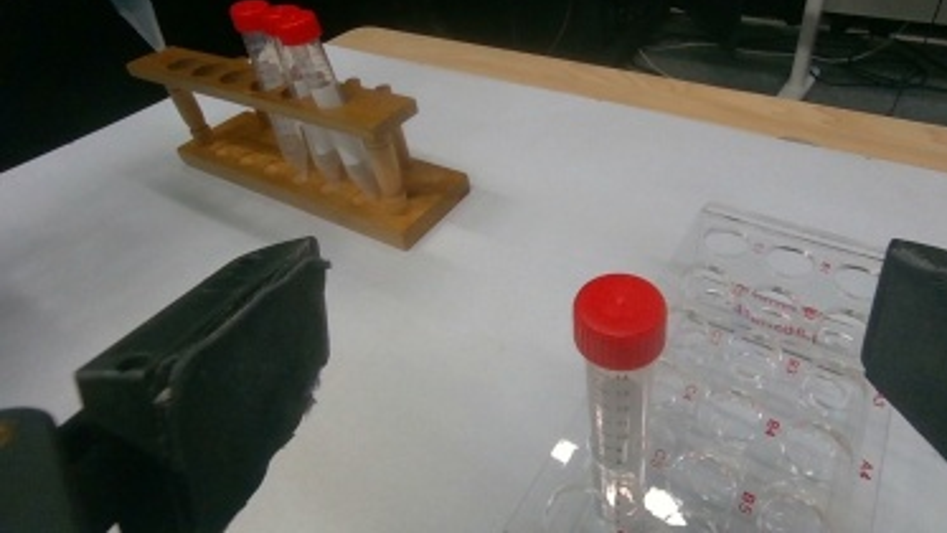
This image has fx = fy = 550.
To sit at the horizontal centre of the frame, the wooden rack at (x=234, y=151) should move right.
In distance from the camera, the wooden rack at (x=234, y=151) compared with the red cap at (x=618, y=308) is farther.
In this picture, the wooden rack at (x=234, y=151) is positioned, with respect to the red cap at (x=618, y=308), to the left.
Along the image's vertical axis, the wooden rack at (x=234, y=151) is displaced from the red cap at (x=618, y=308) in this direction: up.
